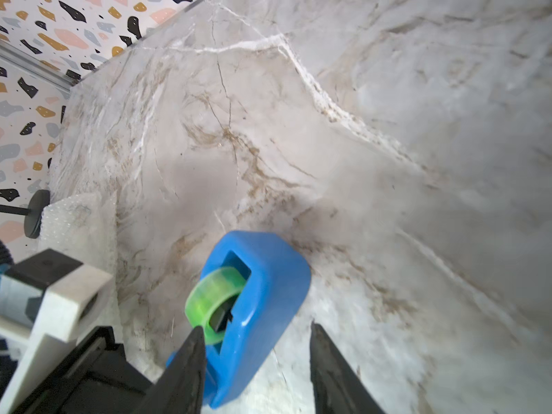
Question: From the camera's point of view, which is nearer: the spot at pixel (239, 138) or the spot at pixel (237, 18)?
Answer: spot at pixel (239, 138)

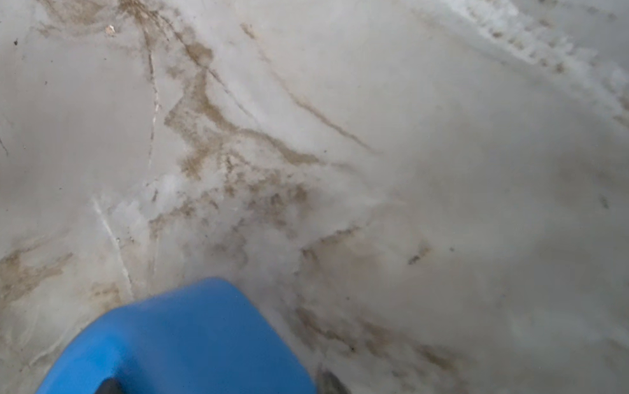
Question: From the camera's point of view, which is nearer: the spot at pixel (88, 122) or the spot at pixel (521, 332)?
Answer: spot at pixel (521, 332)

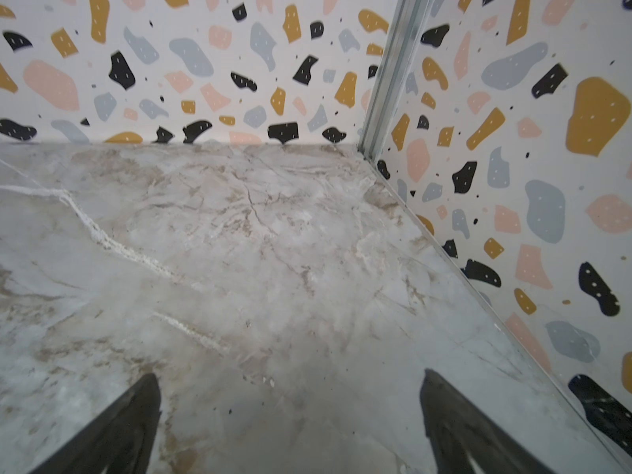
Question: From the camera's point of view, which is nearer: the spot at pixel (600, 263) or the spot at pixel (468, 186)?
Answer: spot at pixel (600, 263)

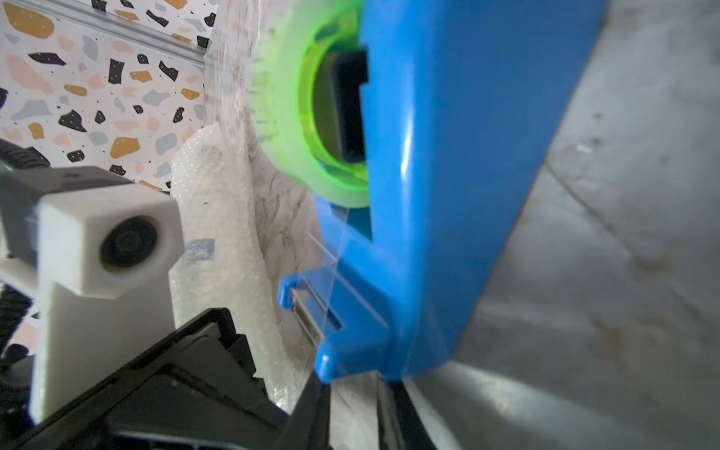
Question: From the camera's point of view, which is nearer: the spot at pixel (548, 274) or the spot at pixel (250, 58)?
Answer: spot at pixel (548, 274)

